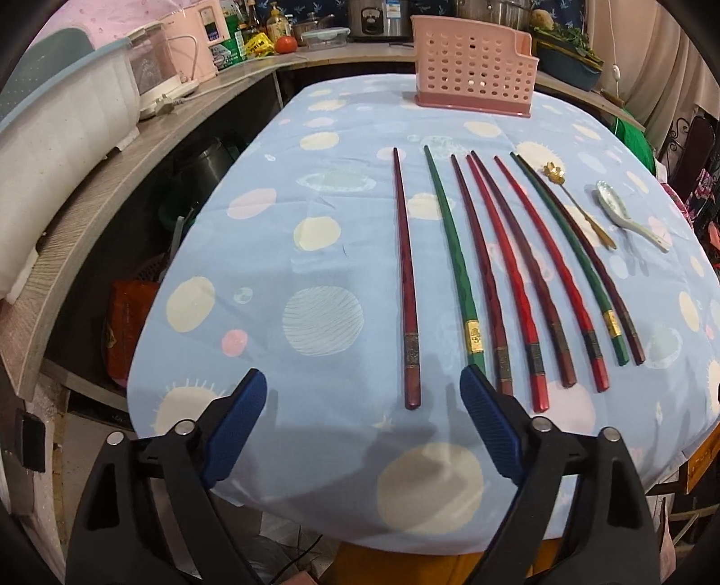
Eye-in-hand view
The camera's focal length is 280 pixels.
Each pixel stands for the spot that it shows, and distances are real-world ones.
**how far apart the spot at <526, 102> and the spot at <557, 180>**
20.0 cm

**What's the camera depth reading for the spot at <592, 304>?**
14.5 cm

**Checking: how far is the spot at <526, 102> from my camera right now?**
29.4 cm

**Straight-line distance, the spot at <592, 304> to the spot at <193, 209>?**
61.1 cm

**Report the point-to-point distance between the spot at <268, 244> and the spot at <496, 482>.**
21.3 cm

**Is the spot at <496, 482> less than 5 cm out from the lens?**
No

